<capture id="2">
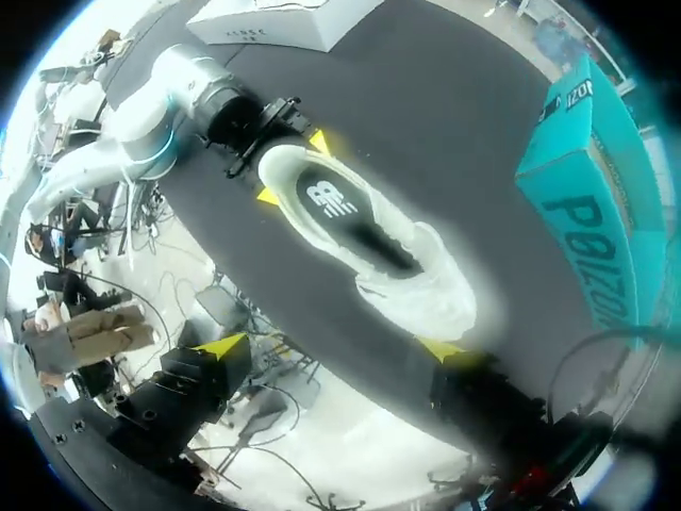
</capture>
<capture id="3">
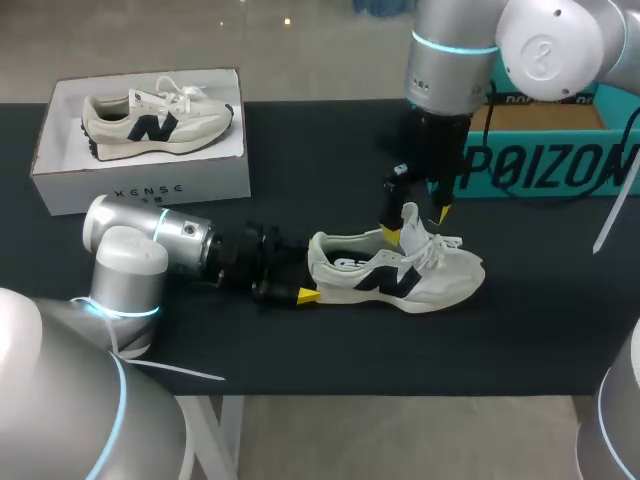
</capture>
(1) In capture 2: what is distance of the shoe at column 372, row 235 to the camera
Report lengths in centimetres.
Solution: Seen from the camera, the shoe at column 372, row 235 lies at a depth of 26 cm.
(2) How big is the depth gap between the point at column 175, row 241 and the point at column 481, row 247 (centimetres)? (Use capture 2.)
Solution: The depth of the point at column 175, row 241 minus the depth of the point at column 481, row 247 comes out to 104 cm.
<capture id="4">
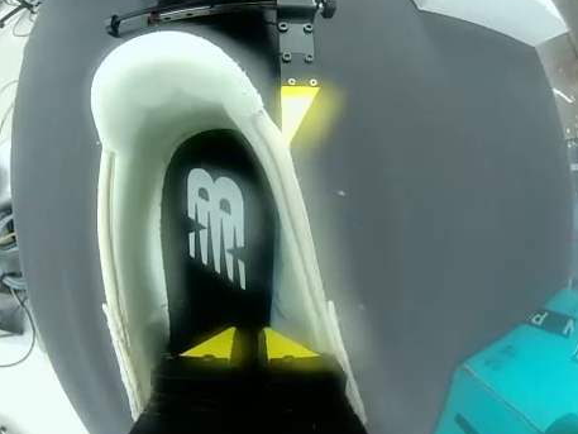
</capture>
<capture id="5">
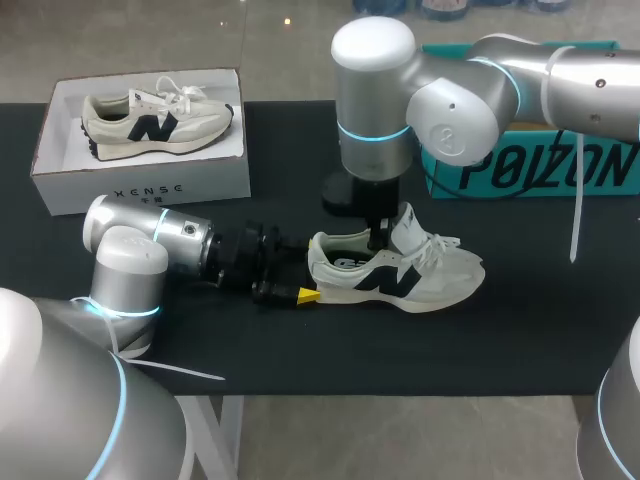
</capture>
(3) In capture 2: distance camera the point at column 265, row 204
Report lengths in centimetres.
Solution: The distance from the camera to the point at column 265, row 204 is 31 cm.
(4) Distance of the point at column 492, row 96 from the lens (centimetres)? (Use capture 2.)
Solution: The point at column 492, row 96 is at a depth of 21 cm.
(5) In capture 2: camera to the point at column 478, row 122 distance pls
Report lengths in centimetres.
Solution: The camera's distance to the point at column 478, row 122 comes out to 23 cm.
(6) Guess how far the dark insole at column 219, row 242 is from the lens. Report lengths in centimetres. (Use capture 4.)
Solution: Measured from the camera, the dark insole at column 219, row 242 is 13 cm away.
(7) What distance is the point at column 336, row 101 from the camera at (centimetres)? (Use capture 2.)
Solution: From where the picture was taken, the point at column 336, row 101 is about 27 cm away.
